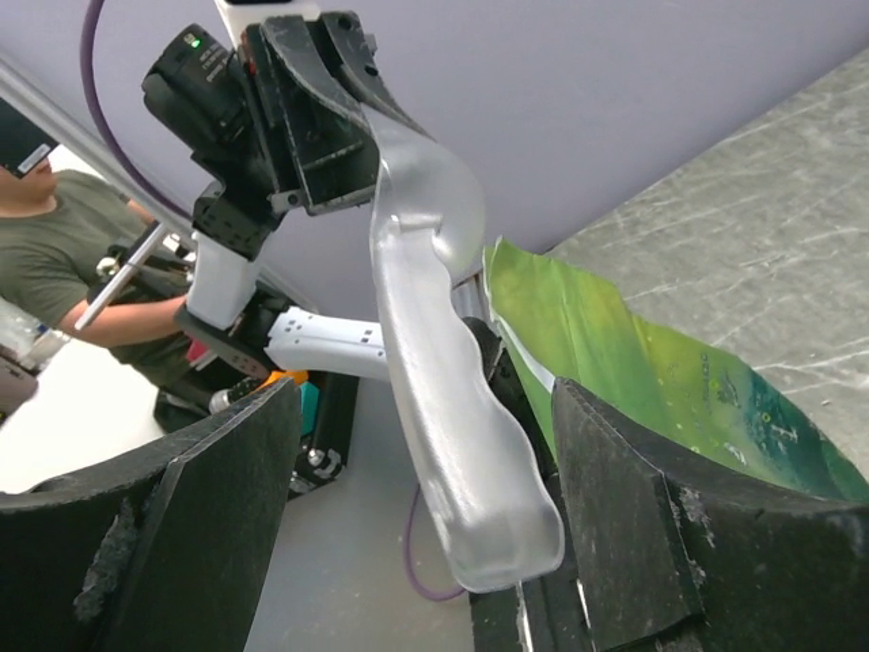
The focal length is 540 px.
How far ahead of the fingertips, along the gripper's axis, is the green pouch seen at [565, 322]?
2.8 inches.

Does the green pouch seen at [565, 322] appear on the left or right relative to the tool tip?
Right.

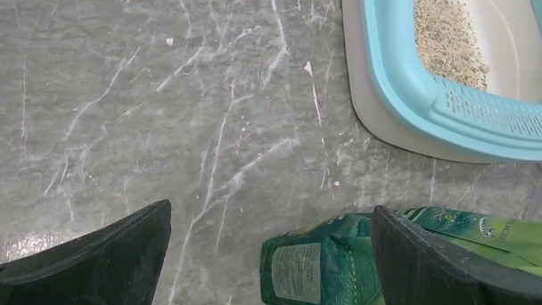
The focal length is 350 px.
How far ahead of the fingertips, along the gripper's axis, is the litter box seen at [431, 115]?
7.9 inches.

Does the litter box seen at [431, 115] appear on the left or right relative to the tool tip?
Right.

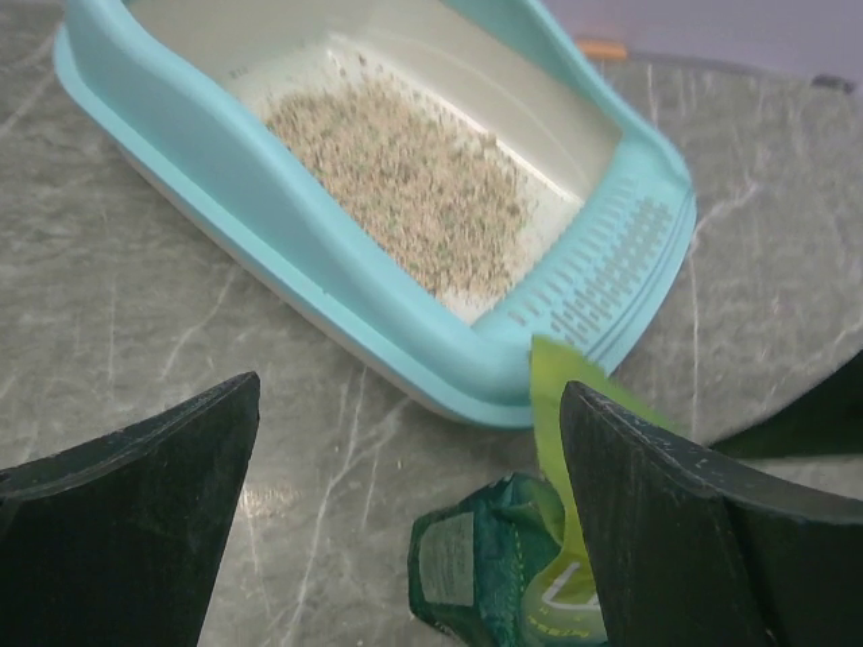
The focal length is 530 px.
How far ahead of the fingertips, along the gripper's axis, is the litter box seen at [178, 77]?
8.6 inches.

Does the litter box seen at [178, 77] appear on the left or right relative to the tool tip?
Left.

